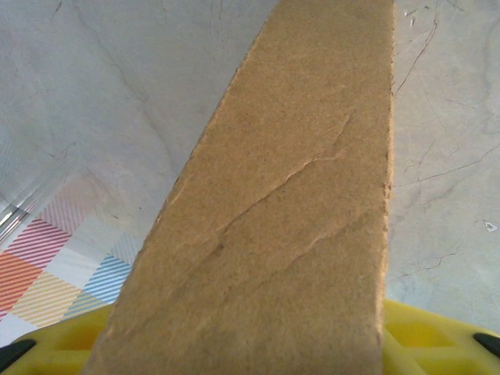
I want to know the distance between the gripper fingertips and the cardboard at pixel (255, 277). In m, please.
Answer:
0.039
